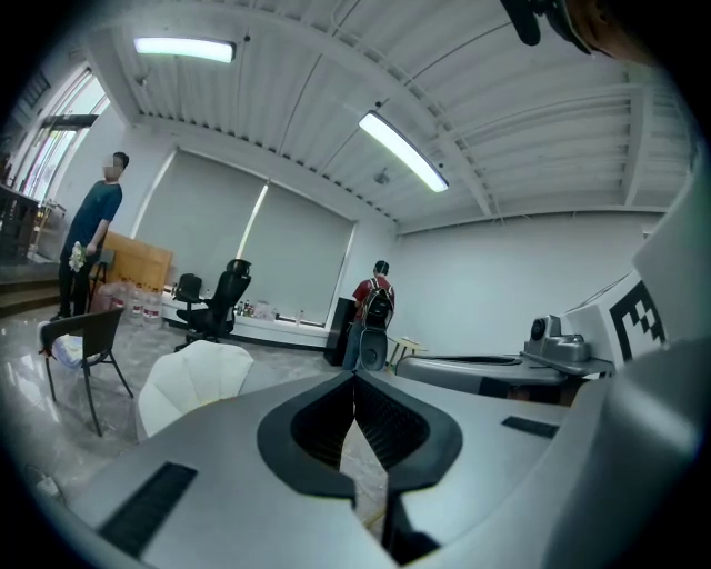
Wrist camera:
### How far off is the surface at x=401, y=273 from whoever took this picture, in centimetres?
~330.1 centimetres

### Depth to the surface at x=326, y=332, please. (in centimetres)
~289.5 centimetres

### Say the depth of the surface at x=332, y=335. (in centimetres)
~260.7 centimetres

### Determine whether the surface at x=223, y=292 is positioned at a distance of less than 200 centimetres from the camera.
yes

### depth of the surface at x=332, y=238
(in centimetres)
~306.7 centimetres

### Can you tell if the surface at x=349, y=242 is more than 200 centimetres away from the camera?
yes

